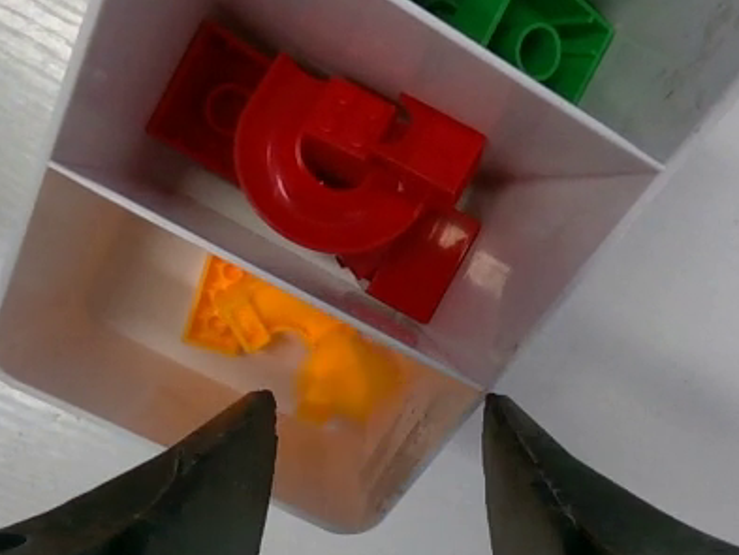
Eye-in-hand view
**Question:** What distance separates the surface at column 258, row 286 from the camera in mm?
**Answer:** 210

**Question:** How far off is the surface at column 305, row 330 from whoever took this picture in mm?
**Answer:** 218

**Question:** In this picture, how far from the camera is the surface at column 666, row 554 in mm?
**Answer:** 68

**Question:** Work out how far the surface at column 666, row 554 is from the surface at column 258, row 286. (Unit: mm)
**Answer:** 156

